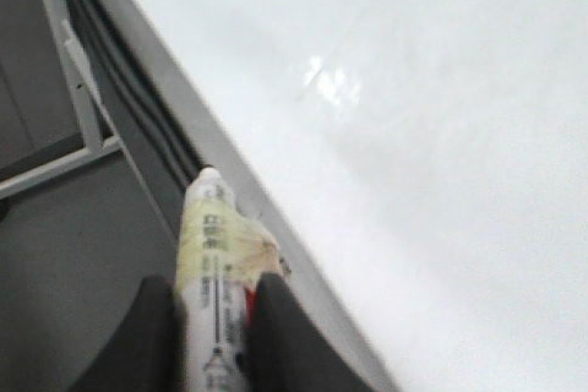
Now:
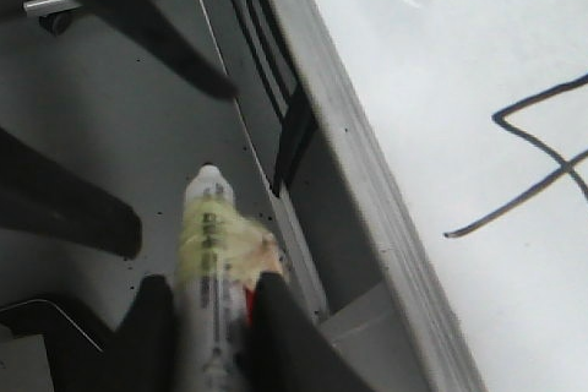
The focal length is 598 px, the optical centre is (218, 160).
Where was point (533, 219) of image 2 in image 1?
[417, 243]
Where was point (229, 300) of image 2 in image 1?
moved
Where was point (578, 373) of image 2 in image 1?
[489, 363]
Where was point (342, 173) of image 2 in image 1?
hidden
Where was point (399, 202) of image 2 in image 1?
[313, 260]
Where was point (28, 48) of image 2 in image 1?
out of view
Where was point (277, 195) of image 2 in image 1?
hidden
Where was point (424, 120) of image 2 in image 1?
[316, 187]
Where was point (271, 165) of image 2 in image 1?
hidden
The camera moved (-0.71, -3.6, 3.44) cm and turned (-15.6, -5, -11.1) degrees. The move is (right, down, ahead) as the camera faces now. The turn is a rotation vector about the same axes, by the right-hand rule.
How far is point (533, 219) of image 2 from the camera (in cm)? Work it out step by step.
Same point in image 1: (417, 243)
Lens distortion: small
With the camera's turn undone = (417, 243) rotated by (15.6, 5, 11.1) degrees = (470, 123)
Shift in y = 123 − 219 = -96 px
Pixels from centre = 123 − 160 = -37 px
Depth = (focal length × move down − pixels from centre × move ahead) / shift = (598 × (-3.6) − (-37) × 3.44) / (-96) = (-2152.8 − (-127.28)) / (-96) = -2025.52 / (-96) = 21.1 cm
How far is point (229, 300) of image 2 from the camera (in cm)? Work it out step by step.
Same point in image 1: it moved, so can't triangulate
Depth by eye ≈ 10.5 cm
